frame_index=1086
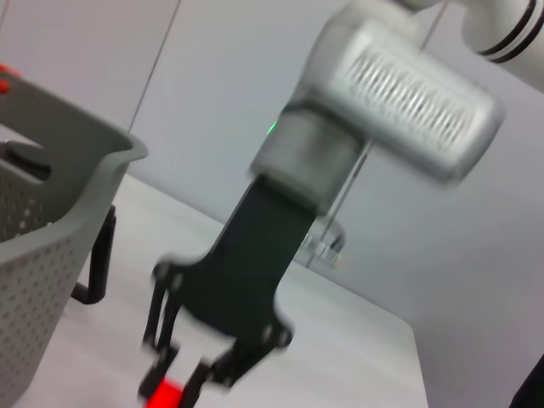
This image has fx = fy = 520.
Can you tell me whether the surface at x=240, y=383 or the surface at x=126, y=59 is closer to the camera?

the surface at x=240, y=383

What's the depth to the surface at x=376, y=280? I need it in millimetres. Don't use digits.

eight hundred fifty-nine millimetres

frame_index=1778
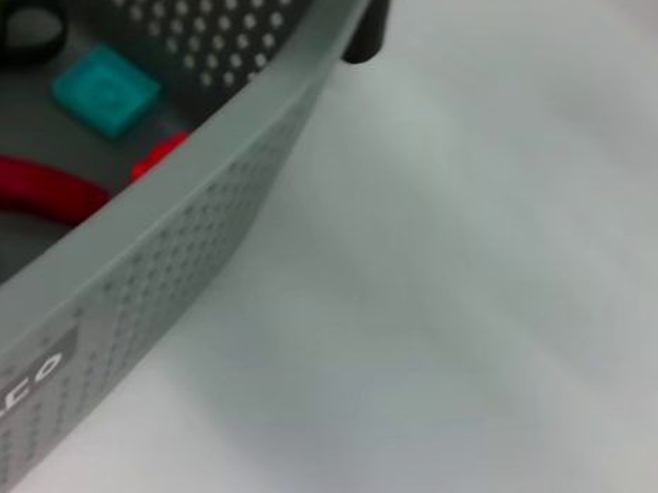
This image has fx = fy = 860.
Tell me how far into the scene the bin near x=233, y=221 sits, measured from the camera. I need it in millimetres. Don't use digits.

two hundred eighty-eight millimetres

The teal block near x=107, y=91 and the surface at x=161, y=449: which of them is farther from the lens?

the teal block near x=107, y=91

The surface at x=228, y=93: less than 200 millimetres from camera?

no

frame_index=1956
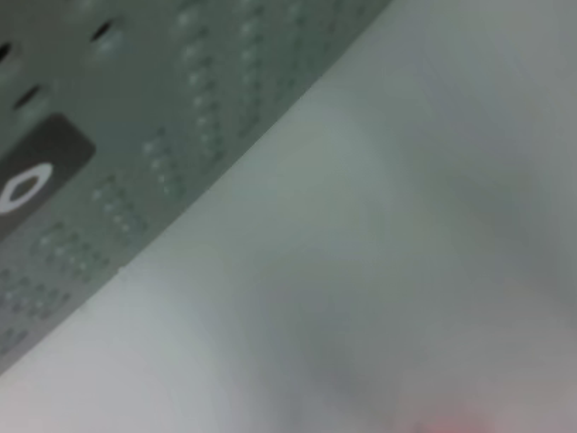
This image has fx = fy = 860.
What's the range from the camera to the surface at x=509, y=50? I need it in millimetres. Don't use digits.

two hundred ten millimetres

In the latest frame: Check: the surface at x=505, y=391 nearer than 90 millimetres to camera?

no

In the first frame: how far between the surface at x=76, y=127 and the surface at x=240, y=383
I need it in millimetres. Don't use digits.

two hundred seventy-four millimetres

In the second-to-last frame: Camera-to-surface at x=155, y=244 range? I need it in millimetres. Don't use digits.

two hundred fourteen millimetres

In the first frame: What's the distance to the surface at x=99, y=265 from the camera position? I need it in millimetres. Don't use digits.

four hundred forty millimetres

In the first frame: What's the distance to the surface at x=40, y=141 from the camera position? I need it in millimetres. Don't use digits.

three hundred fifty-nine millimetres

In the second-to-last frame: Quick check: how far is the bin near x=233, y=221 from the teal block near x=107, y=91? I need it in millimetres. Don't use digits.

one hundred seven millimetres

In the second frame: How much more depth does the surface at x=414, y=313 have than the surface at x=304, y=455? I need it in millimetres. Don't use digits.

forty-nine millimetres

